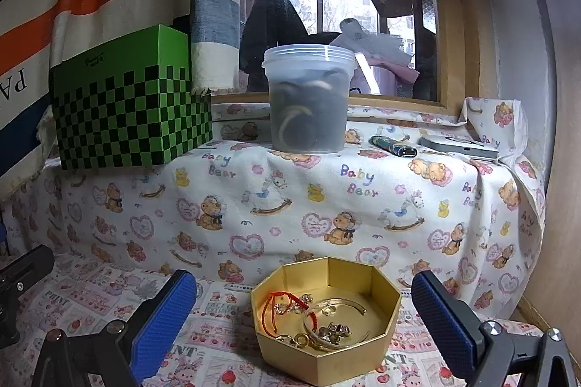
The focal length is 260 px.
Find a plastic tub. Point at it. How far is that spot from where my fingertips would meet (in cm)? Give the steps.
Where the fingertips would meet: at (306, 268), depth ≈ 12.9 cm
Plastic tub: at (310, 77), depth ≈ 21.5 cm
Ahead = object depth - fingertip depth = 21.5 - 12.9 = 8.6 cm
Right of the fingertips ≈ 0.4 cm
Down from the fingertips ≈ -14.4 cm
Distance = √(ahead² + right² + down²) = √(8.6² + 0.4² + (-14.4)²) = 16.8 cm
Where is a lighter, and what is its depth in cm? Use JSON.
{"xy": [385, 143], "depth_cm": 27.3}
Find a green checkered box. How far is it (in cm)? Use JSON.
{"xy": [125, 106], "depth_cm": 18.7}
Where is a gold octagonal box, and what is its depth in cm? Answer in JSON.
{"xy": [326, 277], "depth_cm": 26.2}
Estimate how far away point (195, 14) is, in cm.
19.7
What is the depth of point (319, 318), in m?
0.220
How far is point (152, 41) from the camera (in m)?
0.166
